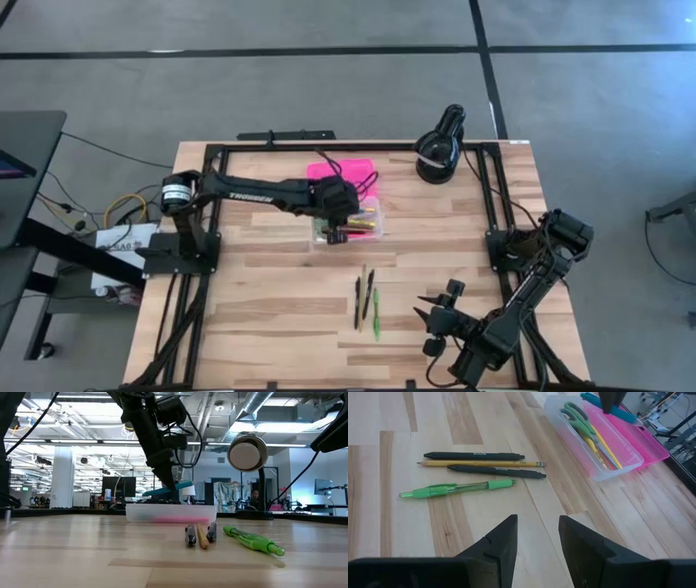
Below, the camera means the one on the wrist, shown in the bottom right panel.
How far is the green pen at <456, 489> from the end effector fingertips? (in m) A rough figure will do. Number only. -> 0.14
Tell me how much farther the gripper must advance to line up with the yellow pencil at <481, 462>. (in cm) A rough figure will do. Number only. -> 16
